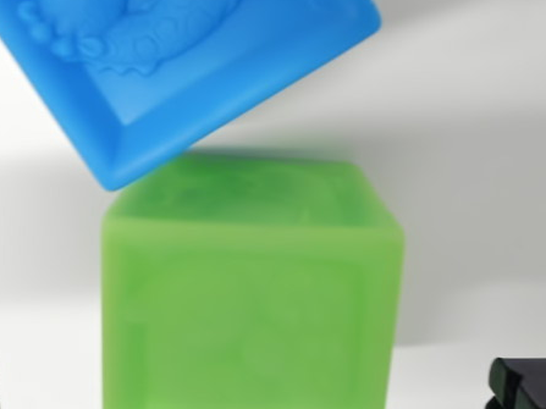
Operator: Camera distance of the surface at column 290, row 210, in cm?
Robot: 11.7 centimetres
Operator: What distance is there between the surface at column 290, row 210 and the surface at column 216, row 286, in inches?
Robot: 0.8 inches
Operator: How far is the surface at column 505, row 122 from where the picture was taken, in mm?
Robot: 155 millimetres
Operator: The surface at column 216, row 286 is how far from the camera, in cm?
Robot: 10.8 centimetres
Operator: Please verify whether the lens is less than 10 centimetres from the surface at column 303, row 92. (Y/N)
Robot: N
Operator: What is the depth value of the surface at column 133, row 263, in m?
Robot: 0.106 metres
